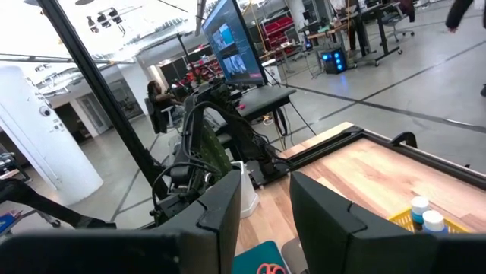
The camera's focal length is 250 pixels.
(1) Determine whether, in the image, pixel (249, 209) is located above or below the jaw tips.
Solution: below
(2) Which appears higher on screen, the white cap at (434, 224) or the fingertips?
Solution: the fingertips
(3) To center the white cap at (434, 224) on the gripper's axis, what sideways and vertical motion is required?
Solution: right: 30.0 centimeters; down: 21.5 centimeters
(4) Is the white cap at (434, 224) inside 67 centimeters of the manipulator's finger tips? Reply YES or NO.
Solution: YES
